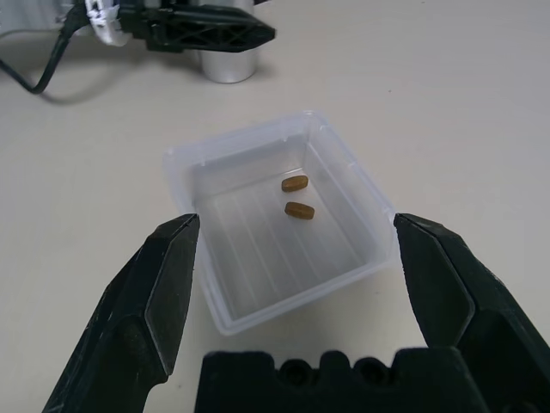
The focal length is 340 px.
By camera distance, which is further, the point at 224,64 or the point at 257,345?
the point at 224,64

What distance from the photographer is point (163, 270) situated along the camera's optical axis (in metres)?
0.093

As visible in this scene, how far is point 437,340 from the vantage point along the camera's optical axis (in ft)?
0.290

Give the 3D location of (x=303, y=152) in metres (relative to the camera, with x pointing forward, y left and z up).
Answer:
(0.257, -0.025, 0.040)

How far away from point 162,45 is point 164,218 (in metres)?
0.154

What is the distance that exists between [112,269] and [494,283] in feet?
0.653

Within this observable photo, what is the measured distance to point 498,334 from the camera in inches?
2.83

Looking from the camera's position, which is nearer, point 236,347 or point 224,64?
point 236,347

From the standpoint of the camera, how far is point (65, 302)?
196mm

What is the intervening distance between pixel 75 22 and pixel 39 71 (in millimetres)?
94

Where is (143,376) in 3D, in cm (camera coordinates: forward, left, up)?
(8.3, 3.1, -4.2)

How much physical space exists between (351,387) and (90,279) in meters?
0.192

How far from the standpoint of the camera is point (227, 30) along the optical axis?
269 millimetres

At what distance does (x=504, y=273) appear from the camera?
0.209m

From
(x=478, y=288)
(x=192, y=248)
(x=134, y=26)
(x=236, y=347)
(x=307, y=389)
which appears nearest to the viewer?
(x=307, y=389)

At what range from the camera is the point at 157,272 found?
9.1cm

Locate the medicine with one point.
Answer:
[294, 183]

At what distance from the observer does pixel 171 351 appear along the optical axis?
0.091m
